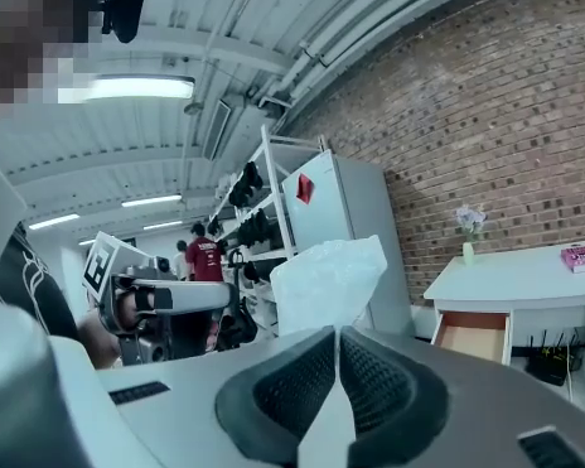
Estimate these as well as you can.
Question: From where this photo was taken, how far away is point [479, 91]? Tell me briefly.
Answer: Estimated at 0.66 m.

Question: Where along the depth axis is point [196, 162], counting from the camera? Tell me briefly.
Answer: 3.50 m from the camera.

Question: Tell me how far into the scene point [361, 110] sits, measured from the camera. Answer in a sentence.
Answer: I'd estimate 1.46 m.

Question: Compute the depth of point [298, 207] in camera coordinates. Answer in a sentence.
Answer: It's about 1.34 m away.

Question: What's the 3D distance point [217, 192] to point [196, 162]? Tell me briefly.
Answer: approx 0.94 m

